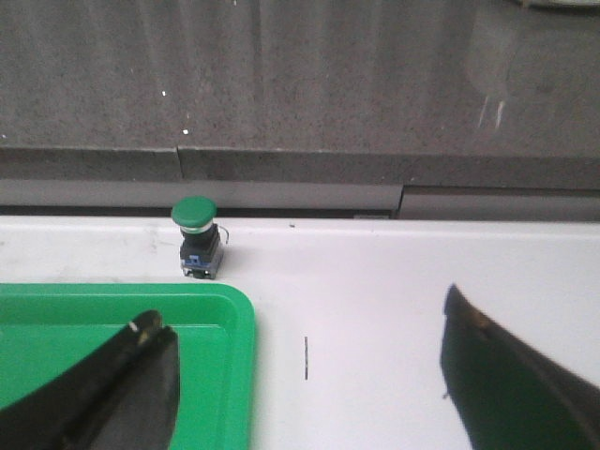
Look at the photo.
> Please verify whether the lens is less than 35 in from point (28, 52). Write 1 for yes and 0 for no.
1
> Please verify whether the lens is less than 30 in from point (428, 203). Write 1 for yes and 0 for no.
1
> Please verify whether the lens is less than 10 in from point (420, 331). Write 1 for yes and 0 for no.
0
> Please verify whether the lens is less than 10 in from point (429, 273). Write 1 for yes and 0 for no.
0
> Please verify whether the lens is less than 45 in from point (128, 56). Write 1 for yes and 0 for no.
1
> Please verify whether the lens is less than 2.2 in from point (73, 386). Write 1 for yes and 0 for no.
0
